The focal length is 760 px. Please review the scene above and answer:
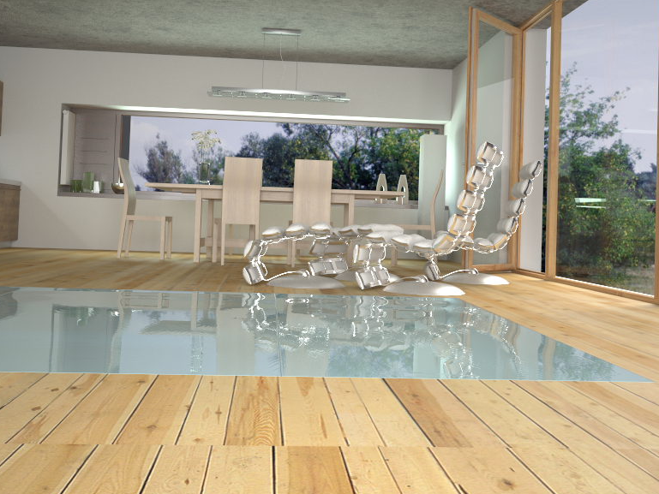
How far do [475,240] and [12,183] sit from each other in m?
5.67

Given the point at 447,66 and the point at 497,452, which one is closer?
the point at 497,452

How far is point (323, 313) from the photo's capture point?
12.0ft

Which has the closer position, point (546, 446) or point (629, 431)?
point (546, 446)

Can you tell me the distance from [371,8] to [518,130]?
188 cm

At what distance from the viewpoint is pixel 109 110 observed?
31.8ft

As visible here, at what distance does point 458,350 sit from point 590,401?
0.77 metres

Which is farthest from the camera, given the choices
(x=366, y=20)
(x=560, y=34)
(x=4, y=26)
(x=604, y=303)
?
(x=4, y=26)

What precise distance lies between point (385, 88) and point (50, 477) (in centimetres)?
869

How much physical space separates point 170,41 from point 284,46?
51.9 inches

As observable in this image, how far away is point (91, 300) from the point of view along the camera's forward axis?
3878 mm

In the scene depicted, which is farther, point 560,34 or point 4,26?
point 4,26

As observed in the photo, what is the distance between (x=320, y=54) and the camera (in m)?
9.01

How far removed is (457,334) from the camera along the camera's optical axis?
3.13m

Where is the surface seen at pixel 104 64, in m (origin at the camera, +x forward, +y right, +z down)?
(9.30, -2.78, -2.26)

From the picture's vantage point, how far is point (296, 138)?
9935mm

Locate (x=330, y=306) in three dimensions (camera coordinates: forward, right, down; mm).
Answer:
(4004, 5, 307)

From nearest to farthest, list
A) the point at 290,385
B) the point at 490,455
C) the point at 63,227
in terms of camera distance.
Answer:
the point at 490,455 → the point at 290,385 → the point at 63,227

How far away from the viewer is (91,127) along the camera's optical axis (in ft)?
31.7

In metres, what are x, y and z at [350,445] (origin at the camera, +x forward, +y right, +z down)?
(1.54, 0.04, 0.39)

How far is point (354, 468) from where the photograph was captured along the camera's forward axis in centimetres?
140

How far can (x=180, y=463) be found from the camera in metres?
1.40

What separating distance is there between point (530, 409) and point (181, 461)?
2.94 feet
